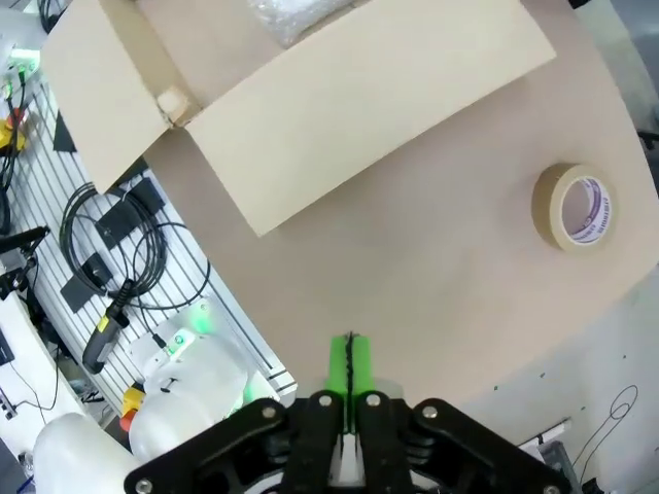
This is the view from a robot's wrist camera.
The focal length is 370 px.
I want to know how far the point at (561, 334) is from the point at (256, 298). Answer in cm. Roughly is fine.
43 cm
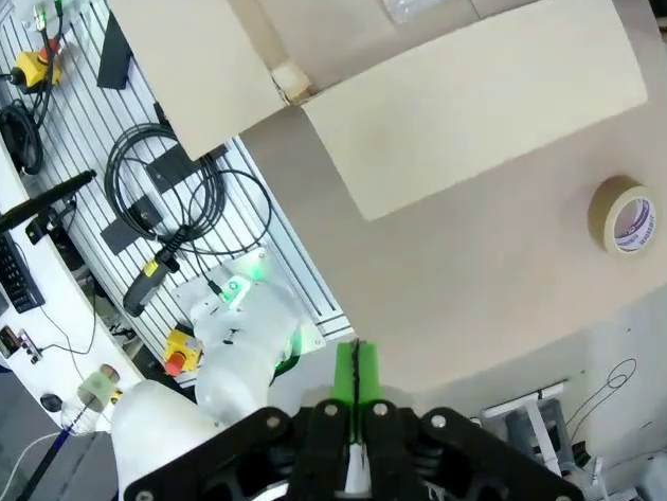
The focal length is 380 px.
I want to know how far the point at (76, 197) is from the point at (82, 196). Answer in cm. Roughly is fine.
6 cm
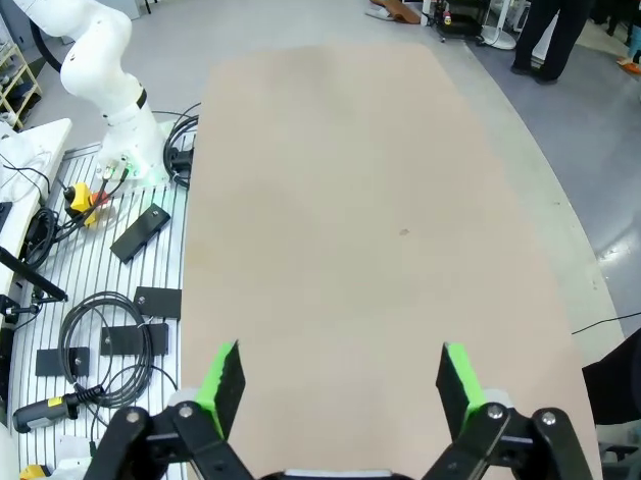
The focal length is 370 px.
I want to know how far the point at (211, 349) is from the point at (398, 111). Answer in cm. Roughly is fine.
59 cm
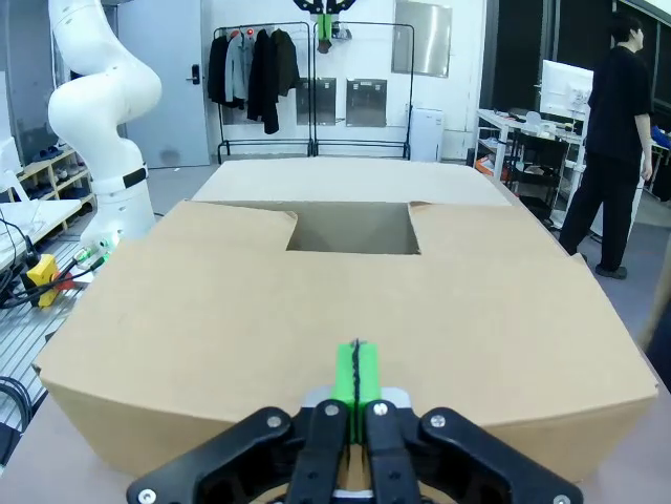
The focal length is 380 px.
I want to know how far the point at (210, 149) is from the point at (315, 66). Answer in cm. Roughly is fine.
140 cm
